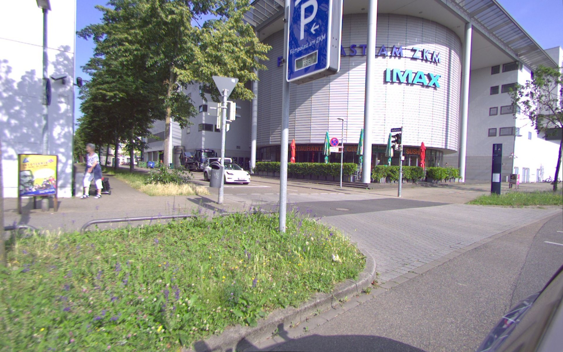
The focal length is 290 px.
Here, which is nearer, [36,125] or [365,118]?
[36,125]

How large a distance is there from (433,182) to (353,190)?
39.4ft

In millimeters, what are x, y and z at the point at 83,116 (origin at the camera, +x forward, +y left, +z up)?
(45039, 30115, 8436)

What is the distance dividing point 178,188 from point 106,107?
53.8 ft

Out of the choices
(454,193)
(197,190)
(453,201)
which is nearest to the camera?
(197,190)

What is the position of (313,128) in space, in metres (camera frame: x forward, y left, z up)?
(30.52, -3.72, 4.43)

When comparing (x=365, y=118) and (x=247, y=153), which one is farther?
(x=247, y=153)

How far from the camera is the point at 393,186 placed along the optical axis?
21071mm

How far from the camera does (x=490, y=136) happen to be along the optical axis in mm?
41946

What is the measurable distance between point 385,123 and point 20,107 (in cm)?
2770

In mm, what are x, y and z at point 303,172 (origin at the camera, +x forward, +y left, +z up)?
(25568, -2291, -19)

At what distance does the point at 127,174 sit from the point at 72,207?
41.2 ft

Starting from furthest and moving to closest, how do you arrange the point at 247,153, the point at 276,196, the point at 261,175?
1. the point at 247,153
2. the point at 261,175
3. the point at 276,196

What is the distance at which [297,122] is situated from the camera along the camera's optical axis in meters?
31.5

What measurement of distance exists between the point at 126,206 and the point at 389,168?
720 inches

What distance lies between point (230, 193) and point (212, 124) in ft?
121

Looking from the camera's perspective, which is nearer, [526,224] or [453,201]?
[526,224]

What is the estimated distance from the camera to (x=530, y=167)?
42.7 metres

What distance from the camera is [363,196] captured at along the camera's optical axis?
48.7 feet

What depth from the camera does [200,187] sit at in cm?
1216

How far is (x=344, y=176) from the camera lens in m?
22.4

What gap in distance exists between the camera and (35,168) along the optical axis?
6.40 meters

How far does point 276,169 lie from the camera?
29.0m
